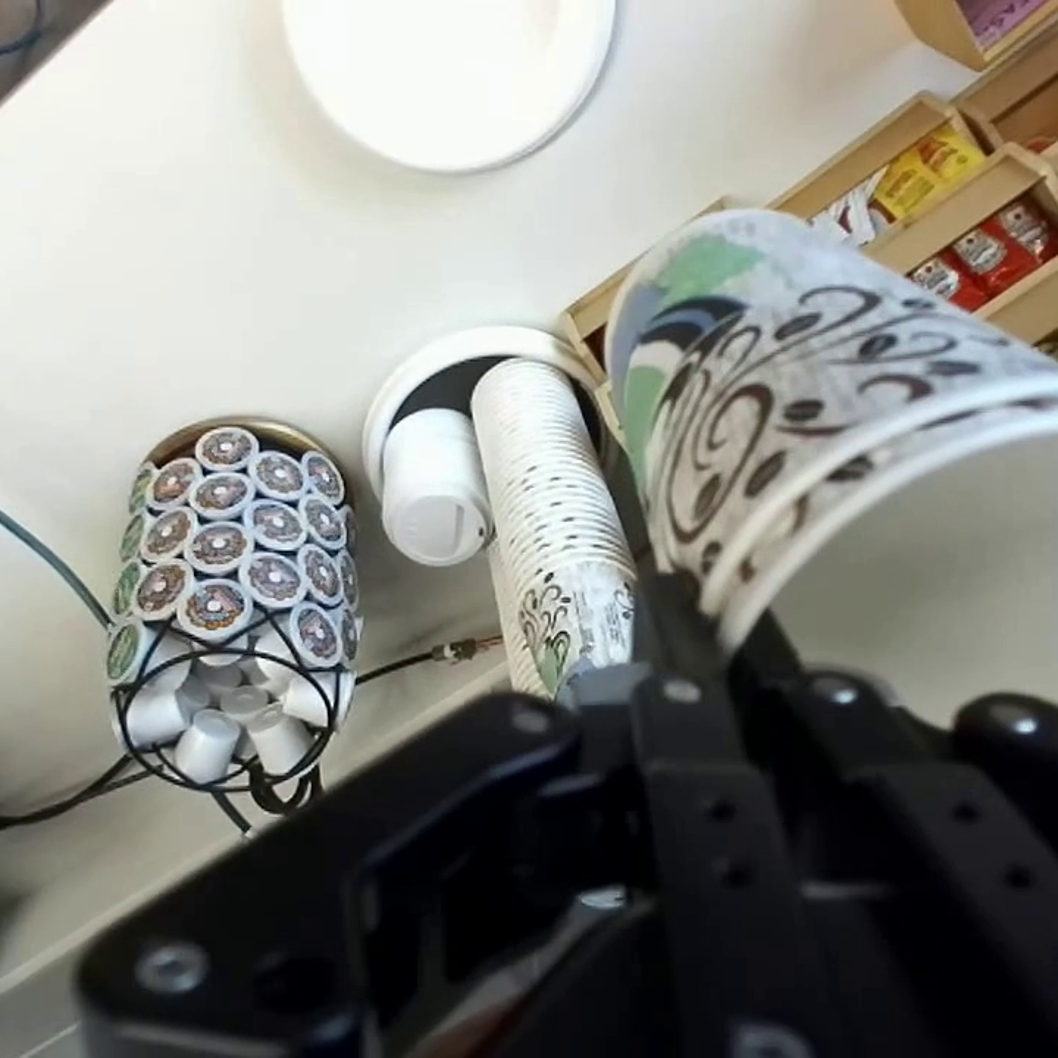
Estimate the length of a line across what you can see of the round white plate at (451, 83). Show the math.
True size: about 20.7 cm
Opposite edges: (306, 86), (592, 86)
Size in the image = 592 - 306 = 286 px
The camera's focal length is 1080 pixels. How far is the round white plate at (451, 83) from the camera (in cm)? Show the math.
Depth = focal length * true size / size in the image = 1080 * 20.7 / 286 = 78.2 cm
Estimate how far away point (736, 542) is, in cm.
14.8
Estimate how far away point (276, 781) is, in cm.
84.3
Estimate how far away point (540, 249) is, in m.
0.862
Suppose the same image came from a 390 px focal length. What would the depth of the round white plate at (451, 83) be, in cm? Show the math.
Depth = focal length * true size / size in the image = 390 * 20.7 / 286 = 28.2 cm
